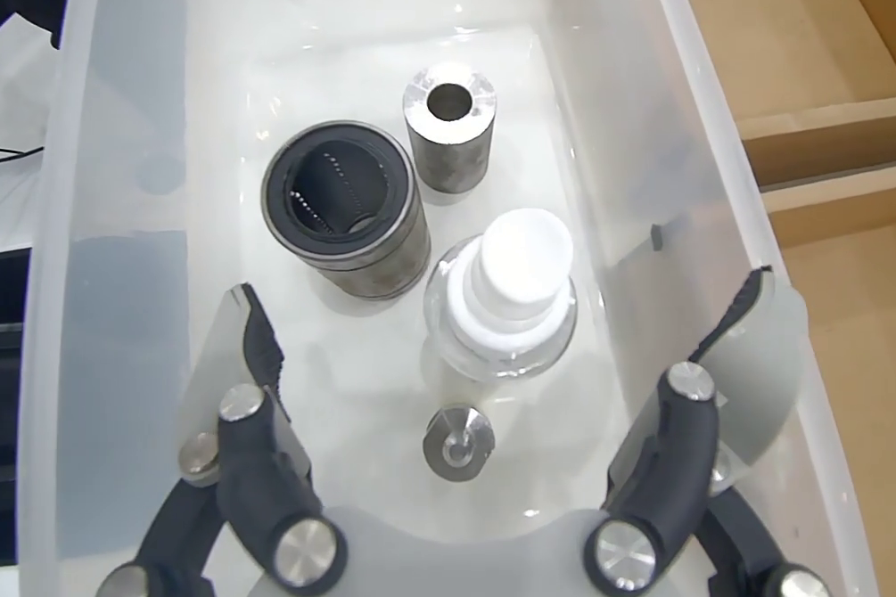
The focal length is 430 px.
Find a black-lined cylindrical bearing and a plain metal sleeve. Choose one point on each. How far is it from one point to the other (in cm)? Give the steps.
Black-lined cylindrical bearing: pixel (342, 220), depth ≈ 19.5 cm
Plain metal sleeve: pixel (452, 131), depth ≈ 16.9 cm
Offset in the image plane ≈ 6.2 cm
Depth offset = 19.5 - 16.9 = 2.6 cm
Distance = √(offset in the image plane² + depth offset²) = √(6.2² + 2.6²) = 6.7 cm
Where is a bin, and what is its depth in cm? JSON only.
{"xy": [696, 74], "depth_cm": 12.6}
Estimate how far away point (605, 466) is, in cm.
18.7
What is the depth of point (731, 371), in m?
0.09
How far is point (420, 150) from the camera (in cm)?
18.2
